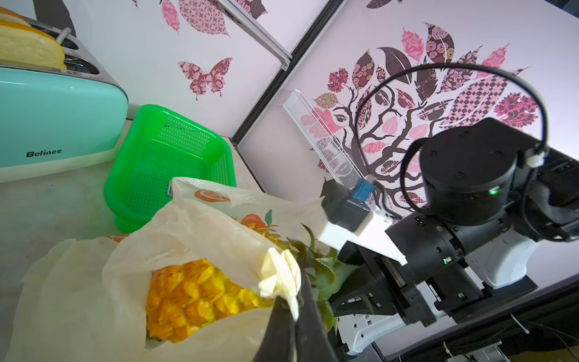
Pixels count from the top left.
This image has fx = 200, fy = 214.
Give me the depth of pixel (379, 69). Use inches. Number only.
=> 27.4
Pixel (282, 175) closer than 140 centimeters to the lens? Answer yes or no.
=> yes
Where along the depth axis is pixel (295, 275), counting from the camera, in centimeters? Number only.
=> 8.4
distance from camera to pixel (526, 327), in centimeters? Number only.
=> 49.9
